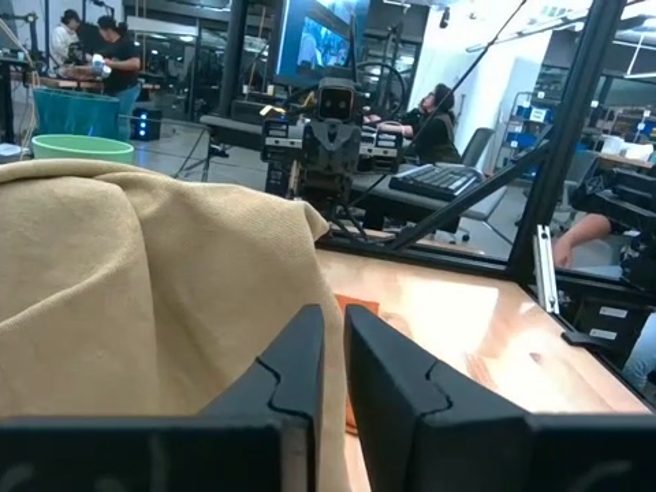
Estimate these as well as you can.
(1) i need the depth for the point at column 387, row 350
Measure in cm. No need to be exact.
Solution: Maybe 8 cm.
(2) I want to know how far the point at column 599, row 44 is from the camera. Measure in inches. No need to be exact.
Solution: It's 26 in away.
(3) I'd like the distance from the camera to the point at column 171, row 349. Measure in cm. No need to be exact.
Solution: Roughly 22 cm from the viewpoint.
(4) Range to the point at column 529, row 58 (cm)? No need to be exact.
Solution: About 410 cm.
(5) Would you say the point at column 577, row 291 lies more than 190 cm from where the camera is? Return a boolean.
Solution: False
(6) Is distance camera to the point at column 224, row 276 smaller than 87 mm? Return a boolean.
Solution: False
